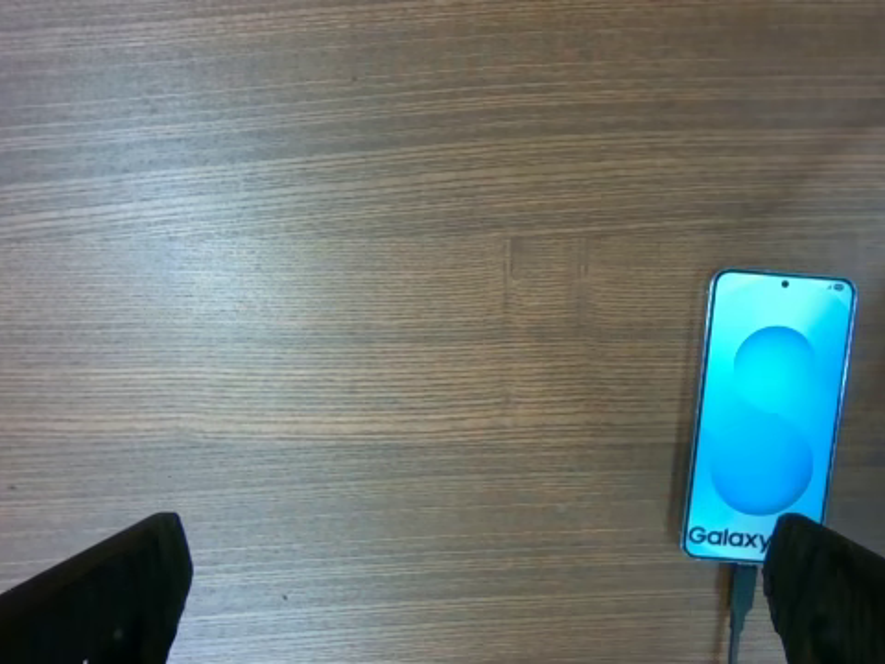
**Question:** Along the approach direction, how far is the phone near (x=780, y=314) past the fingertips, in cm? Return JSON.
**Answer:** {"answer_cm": 19.1}

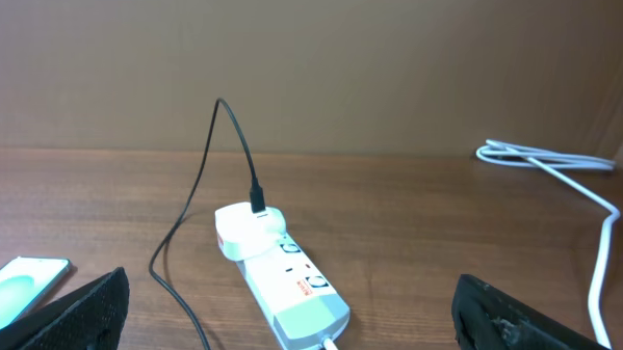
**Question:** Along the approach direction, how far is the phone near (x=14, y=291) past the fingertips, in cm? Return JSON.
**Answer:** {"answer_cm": 17.0}

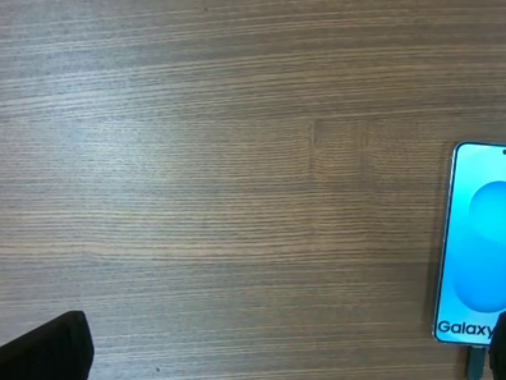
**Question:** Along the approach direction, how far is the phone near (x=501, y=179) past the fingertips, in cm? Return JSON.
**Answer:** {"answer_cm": 18.9}

